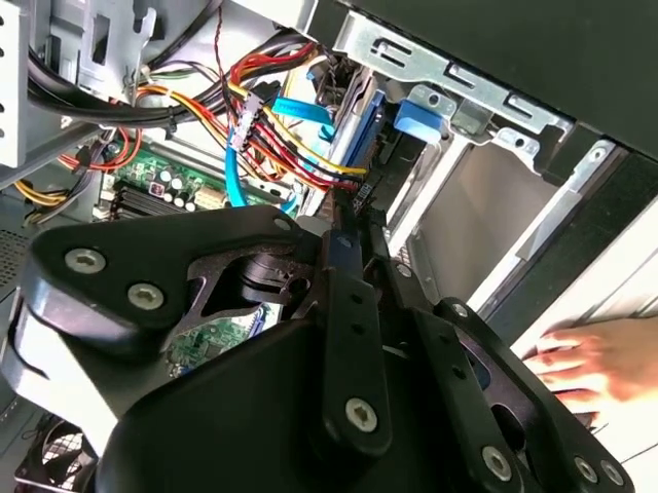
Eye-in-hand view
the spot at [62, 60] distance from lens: 280mm.
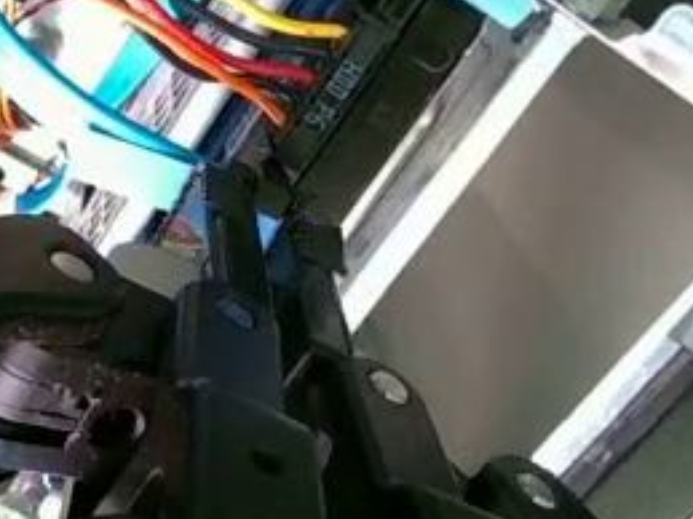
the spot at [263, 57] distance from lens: 161mm.
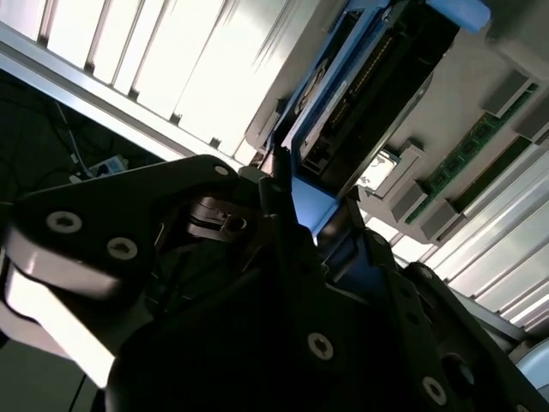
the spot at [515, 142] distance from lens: 272mm.
